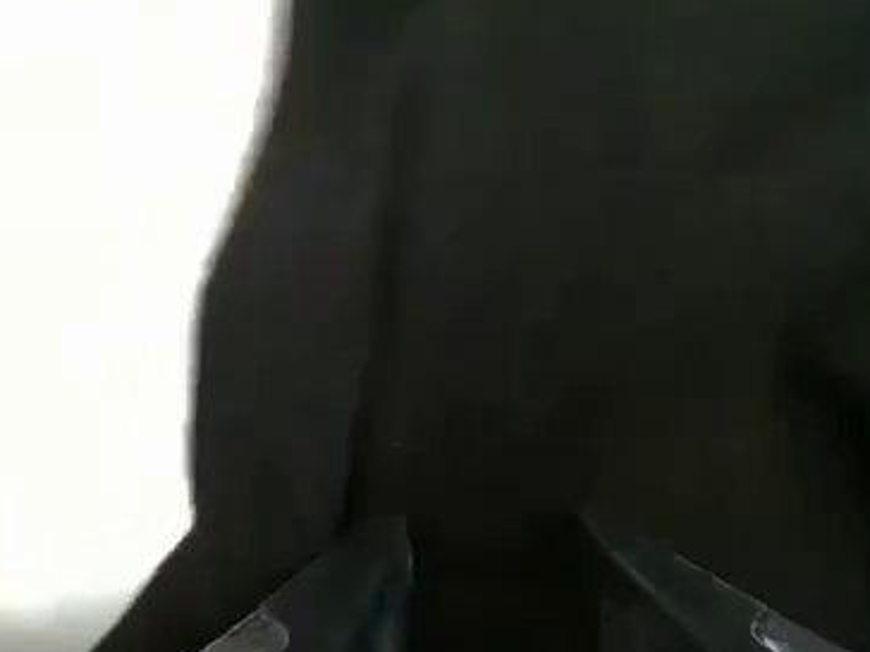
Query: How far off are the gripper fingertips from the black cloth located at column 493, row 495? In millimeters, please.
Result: 9 mm
